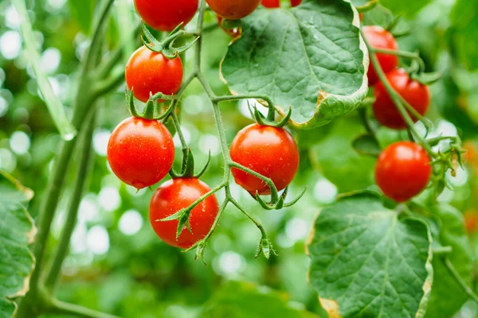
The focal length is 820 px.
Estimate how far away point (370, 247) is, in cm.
36.8
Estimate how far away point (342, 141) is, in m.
0.49
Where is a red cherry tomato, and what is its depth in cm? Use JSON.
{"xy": [178, 202], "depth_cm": 31.6}
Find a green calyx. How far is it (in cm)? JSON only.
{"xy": [168, 42], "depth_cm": 31.2}
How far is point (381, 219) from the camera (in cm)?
38.0
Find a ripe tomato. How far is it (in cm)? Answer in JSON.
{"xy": [140, 152], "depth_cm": 30.3}
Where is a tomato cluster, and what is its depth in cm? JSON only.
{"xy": [399, 156], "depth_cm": 37.7}
